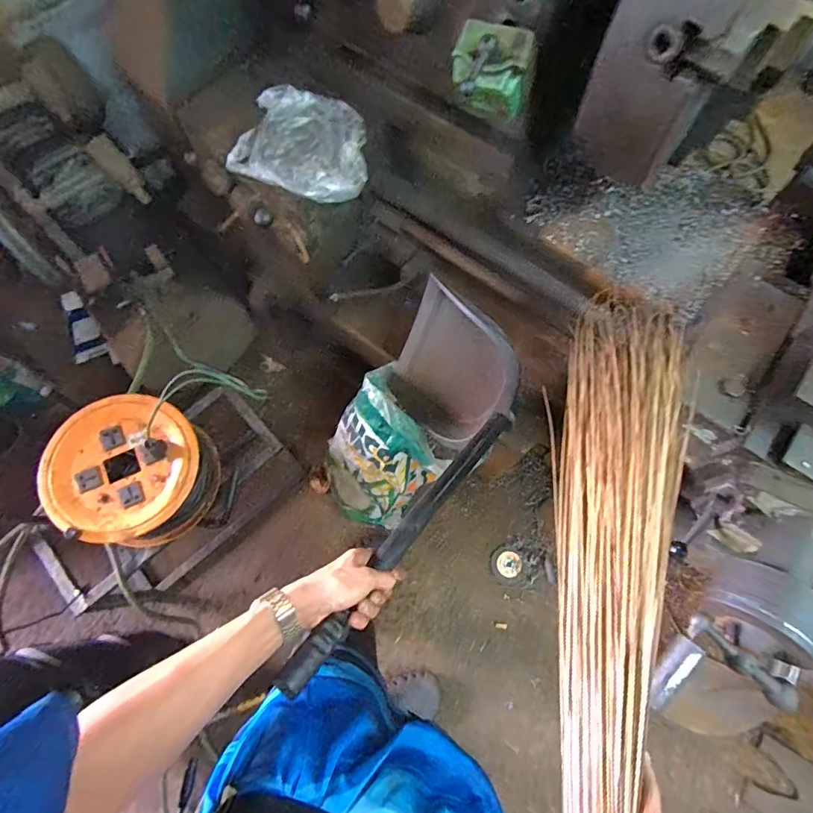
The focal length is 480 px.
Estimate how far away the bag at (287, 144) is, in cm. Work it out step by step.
Opposite edges: (240, 136), (368, 180)
Actual span ≈ 23.7 cm
Span in pixels = √((368 − 240)² + (180 − 136)²) = 135 px
Distance from the camera = focal length × actual span / span in pixels = 480 × 23.7 / 135 = 84.3 cm
